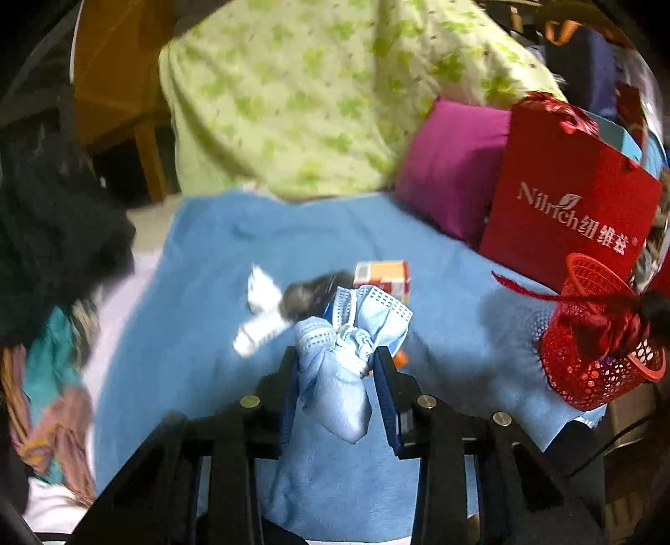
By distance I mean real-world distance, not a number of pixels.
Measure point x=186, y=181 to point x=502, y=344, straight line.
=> 121.0 cm
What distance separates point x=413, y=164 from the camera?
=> 61.9 cm
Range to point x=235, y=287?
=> 46.0 cm
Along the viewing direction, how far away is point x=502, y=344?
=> 30.9 cm
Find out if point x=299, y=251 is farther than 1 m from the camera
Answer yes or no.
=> No
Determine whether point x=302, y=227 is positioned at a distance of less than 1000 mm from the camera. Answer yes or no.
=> Yes
